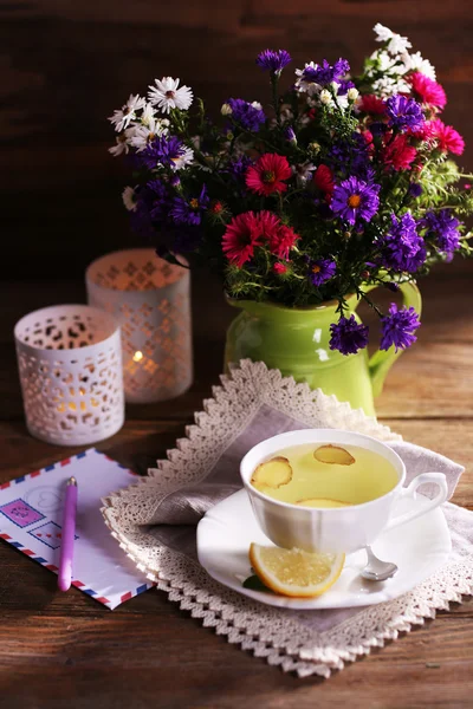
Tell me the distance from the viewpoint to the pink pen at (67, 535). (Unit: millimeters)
Roughly 964 mm.

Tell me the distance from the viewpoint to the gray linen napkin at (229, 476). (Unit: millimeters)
Roughly 1023 mm.

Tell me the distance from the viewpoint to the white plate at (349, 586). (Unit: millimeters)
Roughly 898 mm.

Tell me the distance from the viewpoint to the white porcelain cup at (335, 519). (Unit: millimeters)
Roughly 878 mm.

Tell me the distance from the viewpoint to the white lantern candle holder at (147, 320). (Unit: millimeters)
Roughly 1151 mm.

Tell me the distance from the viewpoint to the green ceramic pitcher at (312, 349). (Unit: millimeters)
Roughly 1055 mm.

